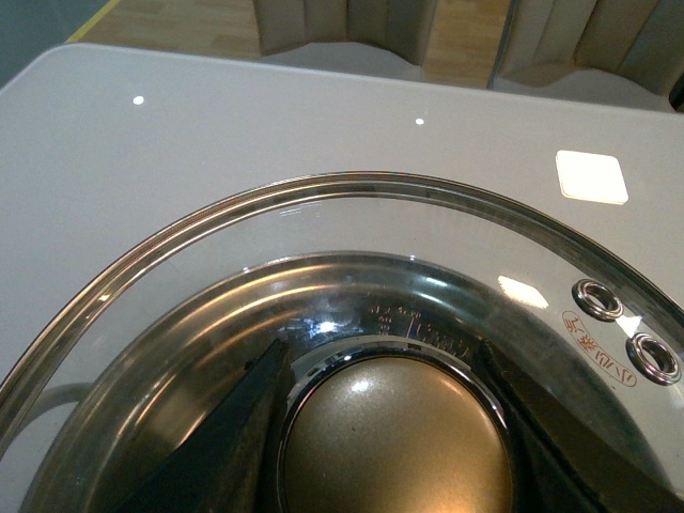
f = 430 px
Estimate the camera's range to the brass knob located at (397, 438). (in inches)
~3.1 in
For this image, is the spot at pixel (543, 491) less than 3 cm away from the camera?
nope
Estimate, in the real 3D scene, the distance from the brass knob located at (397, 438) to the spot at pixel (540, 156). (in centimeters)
~47.0 cm
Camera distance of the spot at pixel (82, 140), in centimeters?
~48.6 cm
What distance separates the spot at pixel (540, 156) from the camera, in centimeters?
~47.0 cm
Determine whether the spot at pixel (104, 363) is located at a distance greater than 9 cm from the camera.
yep
